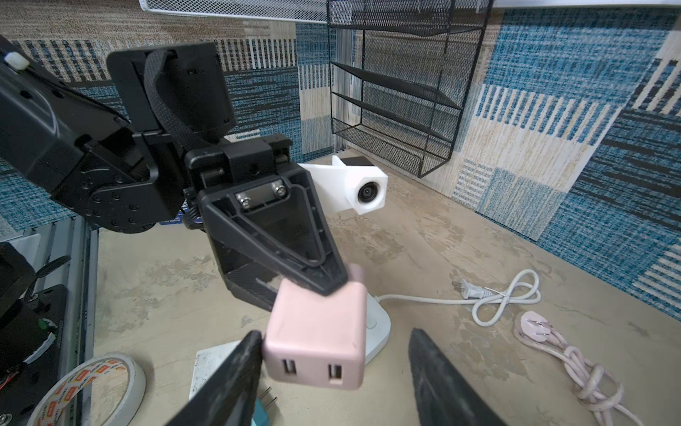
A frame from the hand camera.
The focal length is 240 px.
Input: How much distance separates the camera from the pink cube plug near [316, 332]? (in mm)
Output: about 93 millimetres
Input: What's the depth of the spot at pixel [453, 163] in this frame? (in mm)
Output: about 603 millimetres
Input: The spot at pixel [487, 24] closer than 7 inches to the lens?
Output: no
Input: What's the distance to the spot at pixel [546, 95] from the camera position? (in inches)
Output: about 16.9 inches
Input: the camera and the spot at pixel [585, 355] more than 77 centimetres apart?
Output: no
